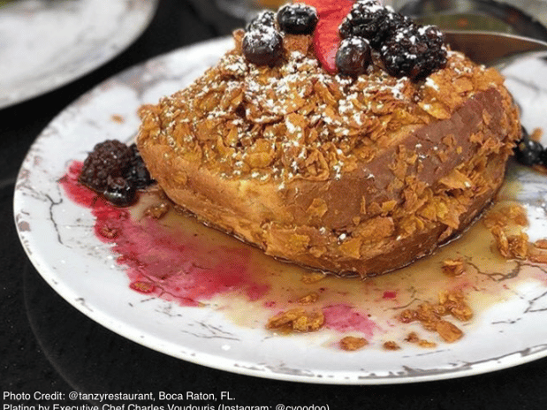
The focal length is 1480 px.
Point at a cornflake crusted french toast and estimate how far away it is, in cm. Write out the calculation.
Pixel: (336, 137)
Opposite edges: (137, 140), (519, 134)
Span in the image = √((519 − 137)² + (140 − 134)²) = 382 px
Actual span ≈ 15.5 cm
Distance = focal length × actual span ÷ span in the image = 1480 × 15.5 ÷ 382 = 60.1 cm
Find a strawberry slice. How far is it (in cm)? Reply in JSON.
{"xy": [326, 25], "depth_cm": 62.2}
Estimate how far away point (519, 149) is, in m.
0.649
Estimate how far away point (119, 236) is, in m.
0.601
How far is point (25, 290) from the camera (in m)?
0.597
